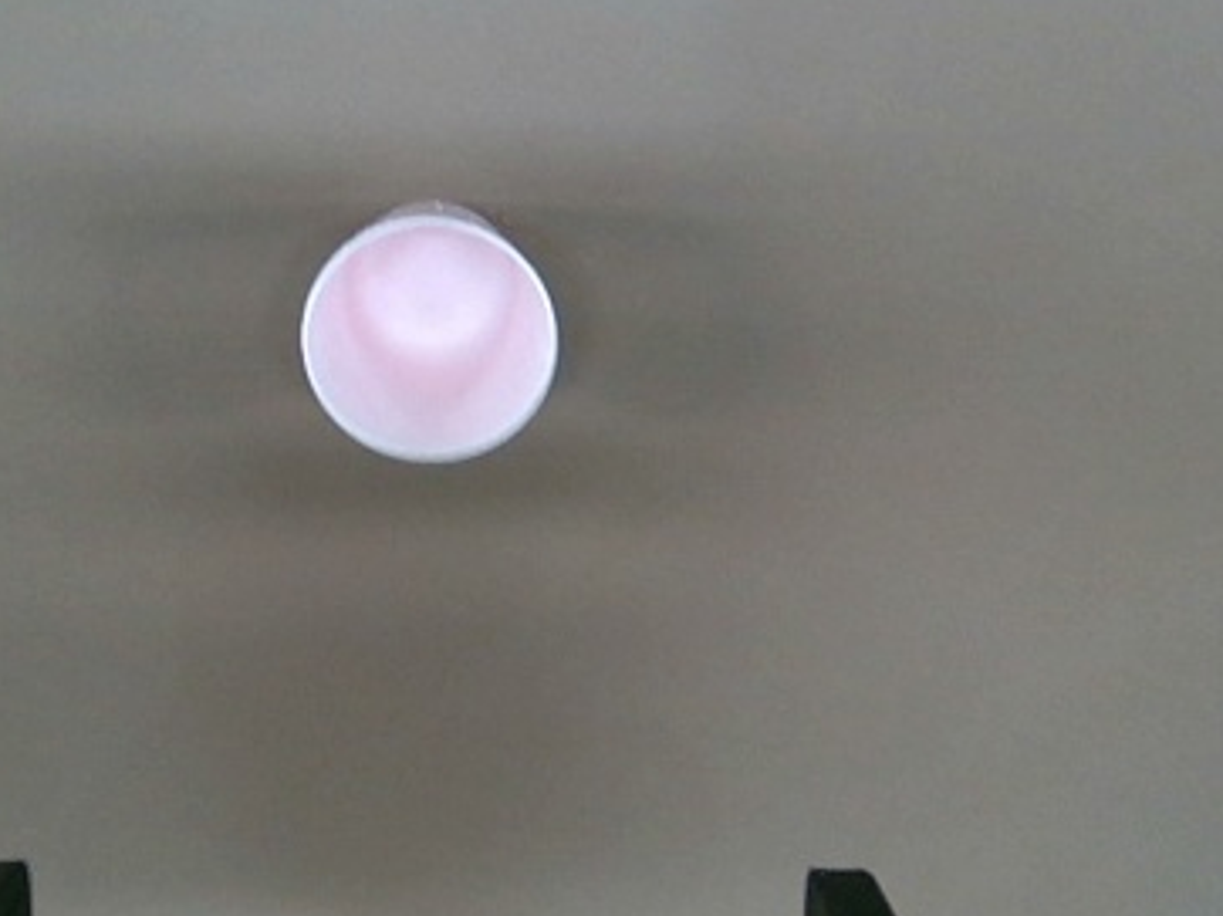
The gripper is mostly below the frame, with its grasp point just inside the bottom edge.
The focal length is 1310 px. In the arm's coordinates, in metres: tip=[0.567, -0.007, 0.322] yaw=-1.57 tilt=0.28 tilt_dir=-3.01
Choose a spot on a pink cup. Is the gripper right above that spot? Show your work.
Pink cup: pixel (423, 319)
Spot straight below the gripper: (440, 278)
Gap right in the image ≈ -0.005 m
Gap up in the image ≈ -0.014 m
Image right, in the arm's axes = (cos(yaw), sin(yaw)) = (cos(-1.57), sin(-1.57)) = (0.001, -1.000)
Image up, in the arm's axes = (-sin(yaw), cos(yaw)) = (1.000, 0.001)
Move = gap right × image right + gap up × image up = -0.005 × (0.001, -1.000) + (-0.014) × (1.000, 0.001) = (-0.014, 0.005) m
Goal = tip + move = (0.567, -0.007) + (-0.014, 0.005) = (0.553, -0.002) m
Length of the move = √((-0.014)² + 0.005²) = 0.015 m
Lined up (within 0.02 m)? 0.015 < 0.02, so yes
